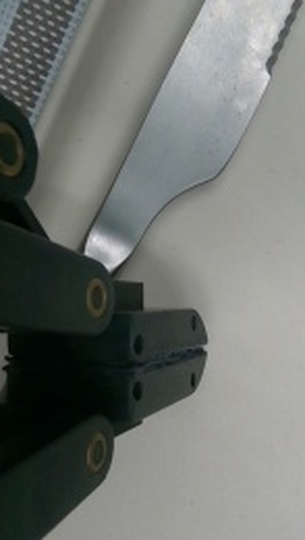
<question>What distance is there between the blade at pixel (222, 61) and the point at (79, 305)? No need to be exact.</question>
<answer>67 mm.</answer>
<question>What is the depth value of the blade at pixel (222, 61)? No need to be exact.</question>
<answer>104 mm.</answer>
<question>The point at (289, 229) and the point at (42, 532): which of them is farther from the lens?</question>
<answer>The point at (289, 229).</answer>
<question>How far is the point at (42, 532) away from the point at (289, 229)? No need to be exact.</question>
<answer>82 mm.</answer>
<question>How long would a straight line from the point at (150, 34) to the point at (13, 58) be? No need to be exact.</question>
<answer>31 mm.</answer>
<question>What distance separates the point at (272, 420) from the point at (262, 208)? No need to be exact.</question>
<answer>53 mm.</answer>
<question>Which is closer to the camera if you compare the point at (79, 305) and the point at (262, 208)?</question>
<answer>The point at (79, 305).</answer>
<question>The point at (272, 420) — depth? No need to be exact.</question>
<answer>111 mm.</answer>
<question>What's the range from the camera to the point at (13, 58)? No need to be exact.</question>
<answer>105 mm.</answer>
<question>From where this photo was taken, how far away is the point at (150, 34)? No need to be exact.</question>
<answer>102 mm.</answer>
